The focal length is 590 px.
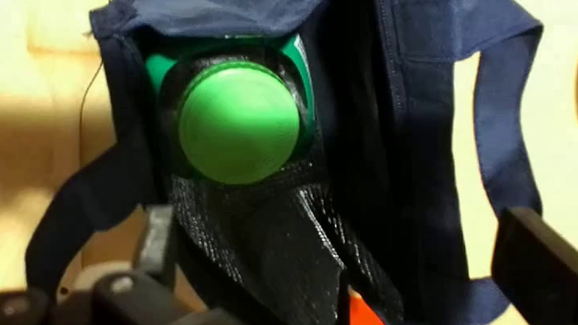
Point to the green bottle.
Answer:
(238,124)

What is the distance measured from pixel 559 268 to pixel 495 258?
32 mm

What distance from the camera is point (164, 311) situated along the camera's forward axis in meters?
0.103

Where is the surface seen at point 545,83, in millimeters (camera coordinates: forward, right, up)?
(528, 214, 67)

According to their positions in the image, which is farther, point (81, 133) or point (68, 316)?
point (81, 133)

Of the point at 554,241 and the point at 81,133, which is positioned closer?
the point at 554,241

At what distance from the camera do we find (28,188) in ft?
1.564

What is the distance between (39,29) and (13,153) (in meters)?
0.106

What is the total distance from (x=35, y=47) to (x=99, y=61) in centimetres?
4.9

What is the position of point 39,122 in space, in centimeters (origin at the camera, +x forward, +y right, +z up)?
(45.9, -20.2, 3.2)

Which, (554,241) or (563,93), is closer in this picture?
(554,241)

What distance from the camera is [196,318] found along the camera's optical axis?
0.096 metres

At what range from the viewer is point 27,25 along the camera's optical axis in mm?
430

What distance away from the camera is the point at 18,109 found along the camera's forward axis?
453 millimetres

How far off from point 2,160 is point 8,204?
0.131ft

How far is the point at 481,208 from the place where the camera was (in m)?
0.550

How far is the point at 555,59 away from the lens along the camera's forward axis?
52.1cm

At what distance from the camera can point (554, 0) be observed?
0.503 m
